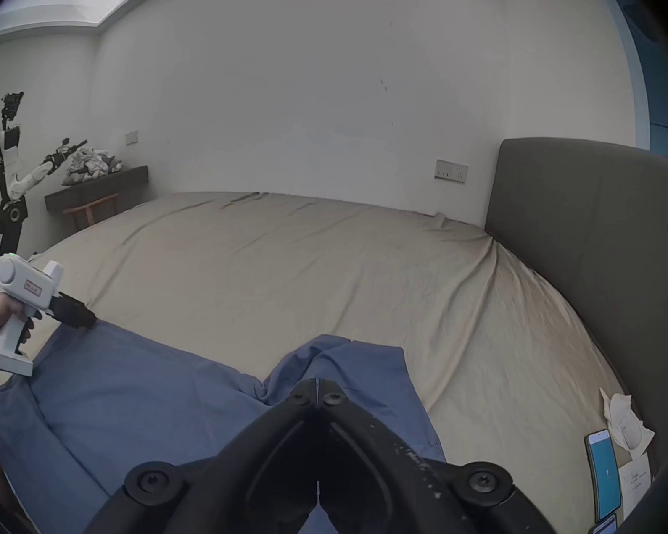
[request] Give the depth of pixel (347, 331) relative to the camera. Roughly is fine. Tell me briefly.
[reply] The camera is 38 cm from pixel (347, 331).
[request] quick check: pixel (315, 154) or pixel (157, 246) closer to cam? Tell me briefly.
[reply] That's pixel (157, 246).
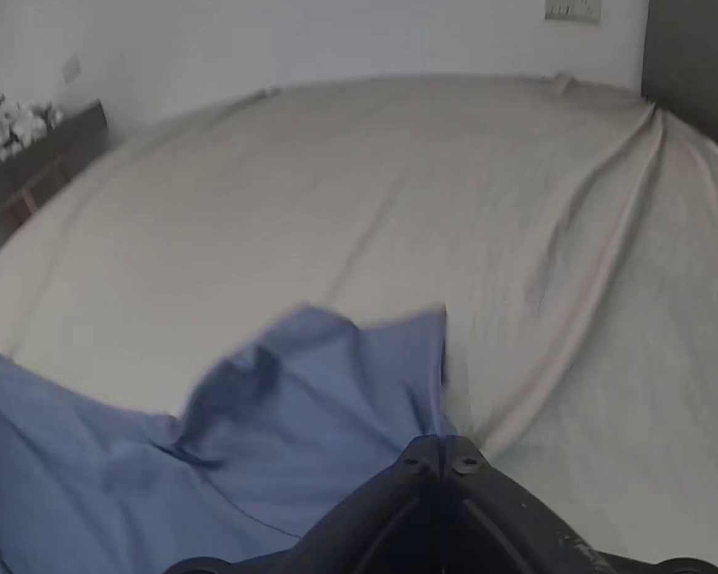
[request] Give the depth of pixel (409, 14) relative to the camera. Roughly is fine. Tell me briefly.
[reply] The camera is 86 cm from pixel (409, 14).
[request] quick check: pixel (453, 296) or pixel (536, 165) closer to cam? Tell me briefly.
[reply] That's pixel (453, 296).
